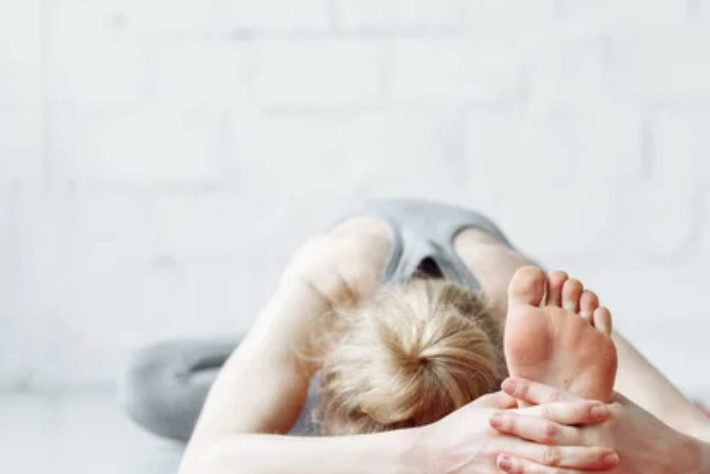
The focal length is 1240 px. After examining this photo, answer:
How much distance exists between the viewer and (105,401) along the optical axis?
3.32 m

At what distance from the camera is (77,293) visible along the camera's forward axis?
11.5ft

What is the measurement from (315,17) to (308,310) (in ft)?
6.09

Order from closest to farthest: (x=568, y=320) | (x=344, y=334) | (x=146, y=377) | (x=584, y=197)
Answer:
(x=568, y=320) → (x=344, y=334) → (x=146, y=377) → (x=584, y=197)

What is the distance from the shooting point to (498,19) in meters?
3.42

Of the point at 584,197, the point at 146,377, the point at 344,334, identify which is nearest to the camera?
the point at 344,334

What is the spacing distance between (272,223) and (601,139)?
94 cm

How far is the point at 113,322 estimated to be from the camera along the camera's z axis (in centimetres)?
351

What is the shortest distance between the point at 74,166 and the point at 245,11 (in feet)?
2.13

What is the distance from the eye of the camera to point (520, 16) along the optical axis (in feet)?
11.2

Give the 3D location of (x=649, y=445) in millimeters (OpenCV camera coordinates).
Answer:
(331, 235, 1386)

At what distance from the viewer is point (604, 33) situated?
340 centimetres

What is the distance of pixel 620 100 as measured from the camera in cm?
340

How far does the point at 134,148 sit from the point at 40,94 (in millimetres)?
309

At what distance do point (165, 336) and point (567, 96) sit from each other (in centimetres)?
130

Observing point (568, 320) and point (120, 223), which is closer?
point (568, 320)

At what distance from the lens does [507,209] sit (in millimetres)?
3423

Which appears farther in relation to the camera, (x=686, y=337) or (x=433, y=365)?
(x=686, y=337)

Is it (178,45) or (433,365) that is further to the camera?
(178,45)

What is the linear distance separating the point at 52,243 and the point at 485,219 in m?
1.80

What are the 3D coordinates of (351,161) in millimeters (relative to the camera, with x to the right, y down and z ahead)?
(-9, -209, 3449)

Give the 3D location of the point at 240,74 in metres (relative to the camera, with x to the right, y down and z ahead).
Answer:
(-0.32, -0.45, 3.47)

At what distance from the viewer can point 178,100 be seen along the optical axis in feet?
11.4
